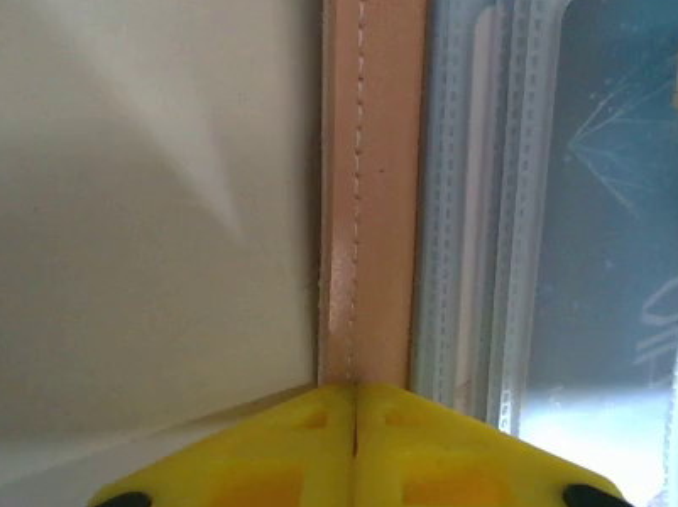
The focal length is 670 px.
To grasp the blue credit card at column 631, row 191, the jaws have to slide right.
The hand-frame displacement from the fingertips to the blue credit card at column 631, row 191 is 3.9 cm to the right, 2.9 cm up and 1.4 cm forward.
